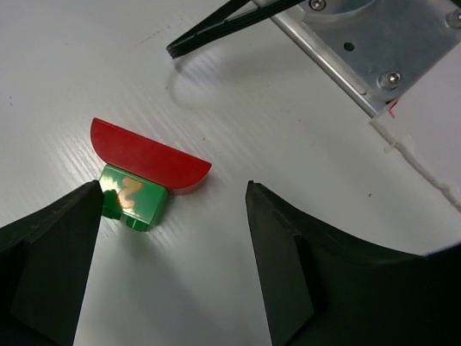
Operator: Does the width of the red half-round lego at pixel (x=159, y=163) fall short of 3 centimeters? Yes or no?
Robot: Yes.
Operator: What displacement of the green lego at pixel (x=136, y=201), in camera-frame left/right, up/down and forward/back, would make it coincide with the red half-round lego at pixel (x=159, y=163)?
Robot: Right: 1.1 centimeters / up: 1.8 centimeters / forward: 0.4 centimeters.
